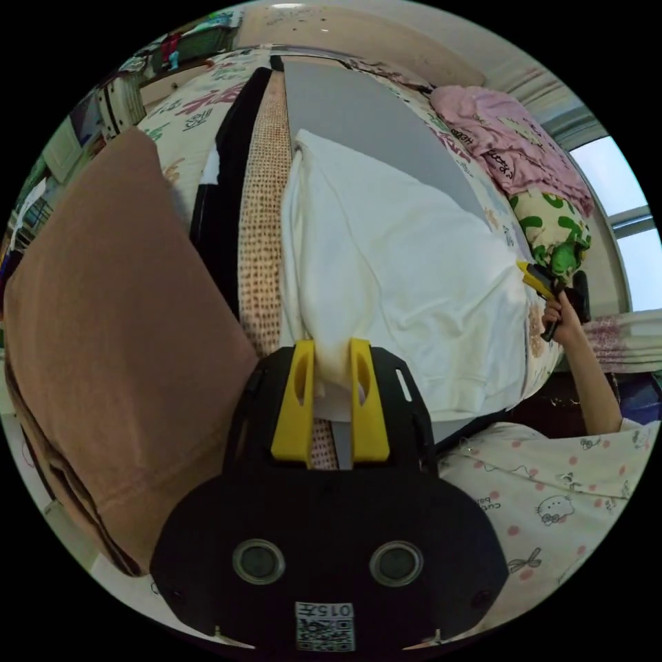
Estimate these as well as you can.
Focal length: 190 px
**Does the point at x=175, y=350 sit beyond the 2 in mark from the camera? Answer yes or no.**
yes

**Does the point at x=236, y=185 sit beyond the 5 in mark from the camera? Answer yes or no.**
yes

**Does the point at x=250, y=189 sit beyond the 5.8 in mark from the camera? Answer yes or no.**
yes

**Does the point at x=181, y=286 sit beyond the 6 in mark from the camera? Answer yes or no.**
no

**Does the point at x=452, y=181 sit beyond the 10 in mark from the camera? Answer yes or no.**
yes

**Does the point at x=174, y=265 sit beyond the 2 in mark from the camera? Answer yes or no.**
yes

